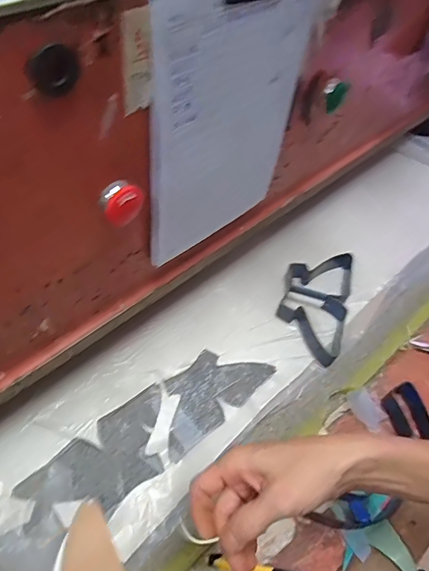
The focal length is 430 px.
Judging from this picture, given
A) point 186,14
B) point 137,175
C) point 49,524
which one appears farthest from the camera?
point 49,524

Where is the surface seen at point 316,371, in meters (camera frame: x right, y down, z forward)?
(0.139, 0.119, 0.596)

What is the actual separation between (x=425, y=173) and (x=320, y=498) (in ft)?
2.590

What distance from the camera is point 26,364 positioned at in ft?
1.451

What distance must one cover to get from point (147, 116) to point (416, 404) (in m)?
0.510

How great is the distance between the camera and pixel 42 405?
51.7 cm

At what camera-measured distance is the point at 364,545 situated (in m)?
0.494

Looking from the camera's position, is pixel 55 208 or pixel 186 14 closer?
pixel 186 14

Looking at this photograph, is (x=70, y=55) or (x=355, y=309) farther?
(x=355, y=309)

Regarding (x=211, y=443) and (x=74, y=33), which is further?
(x=211, y=443)

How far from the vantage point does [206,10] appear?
32.1 cm

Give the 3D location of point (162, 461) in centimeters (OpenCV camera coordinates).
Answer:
(-6.2, 20.9, 50.1)

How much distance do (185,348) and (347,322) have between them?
0.241 m

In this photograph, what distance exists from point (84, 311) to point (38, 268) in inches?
3.94

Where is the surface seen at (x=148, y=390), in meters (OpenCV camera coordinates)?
(-0.086, 0.137, 0.550)

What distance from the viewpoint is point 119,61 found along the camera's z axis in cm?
30.2

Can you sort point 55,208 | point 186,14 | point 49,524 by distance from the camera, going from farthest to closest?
1. point 49,524
2. point 55,208
3. point 186,14

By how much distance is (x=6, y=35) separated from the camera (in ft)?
0.785

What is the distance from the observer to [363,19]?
496 millimetres

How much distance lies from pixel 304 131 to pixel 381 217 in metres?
0.444

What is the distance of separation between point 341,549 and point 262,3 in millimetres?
569

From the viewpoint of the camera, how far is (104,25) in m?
0.277

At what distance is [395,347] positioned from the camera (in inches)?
25.59
